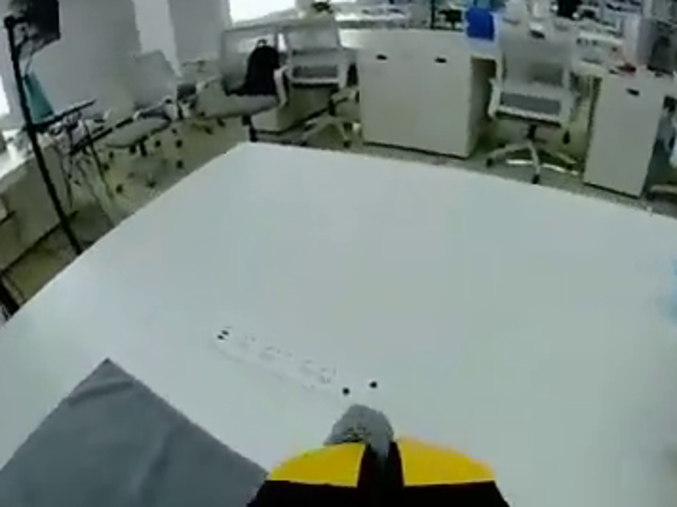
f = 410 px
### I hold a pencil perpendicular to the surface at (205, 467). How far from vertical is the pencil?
0°

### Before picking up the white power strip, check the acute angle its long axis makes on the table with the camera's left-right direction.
29°

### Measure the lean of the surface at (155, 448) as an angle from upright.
89°

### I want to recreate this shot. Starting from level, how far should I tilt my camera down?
37°

